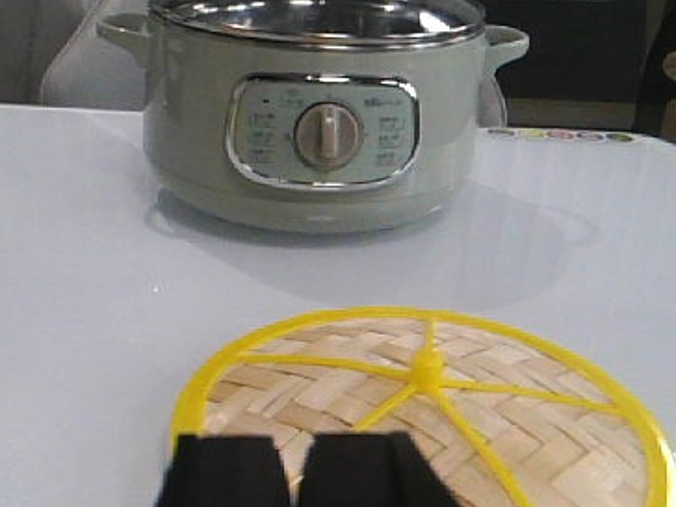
How far does point (x=305, y=379) lie from the point of view of this shot? -> 41.3 cm
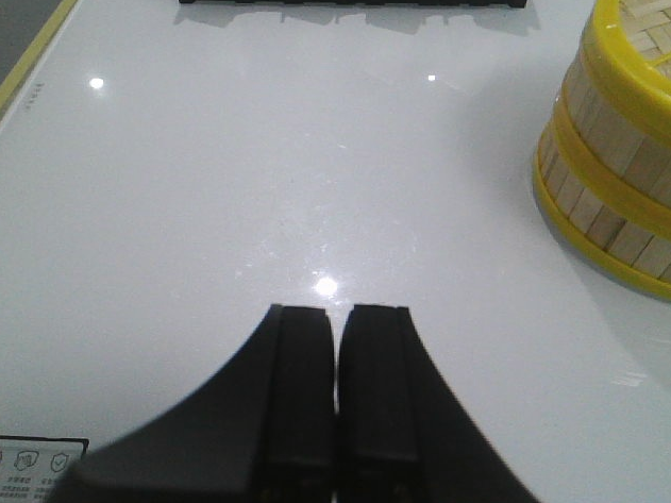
How far does point (x=100, y=353) lie from the point of view of this shot? -> 35.1 cm
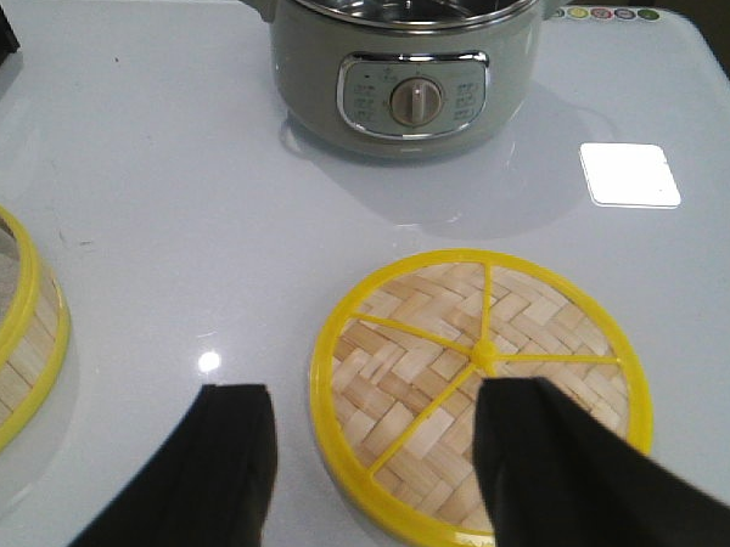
How far does point (x=639, y=22) lie from the point of view of this shot? -> 71.8 cm
